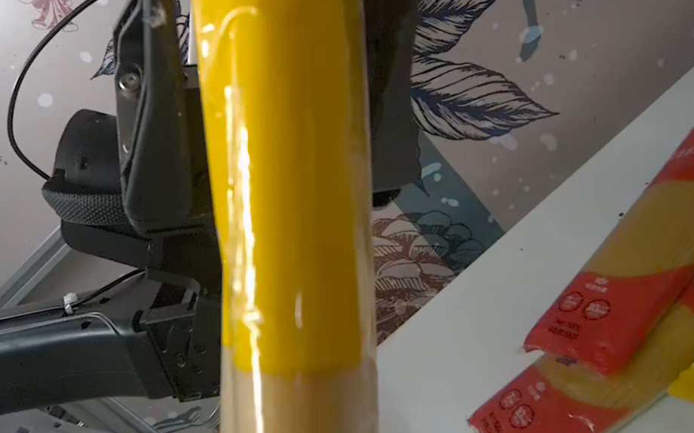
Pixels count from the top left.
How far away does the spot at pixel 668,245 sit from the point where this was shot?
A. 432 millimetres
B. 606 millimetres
A.
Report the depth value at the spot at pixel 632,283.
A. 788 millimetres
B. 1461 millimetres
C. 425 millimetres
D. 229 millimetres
C.
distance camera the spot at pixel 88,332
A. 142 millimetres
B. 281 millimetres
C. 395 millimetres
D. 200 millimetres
B.
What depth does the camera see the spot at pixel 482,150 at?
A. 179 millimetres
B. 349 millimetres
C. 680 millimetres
C.
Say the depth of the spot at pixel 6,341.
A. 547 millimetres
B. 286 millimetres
B.
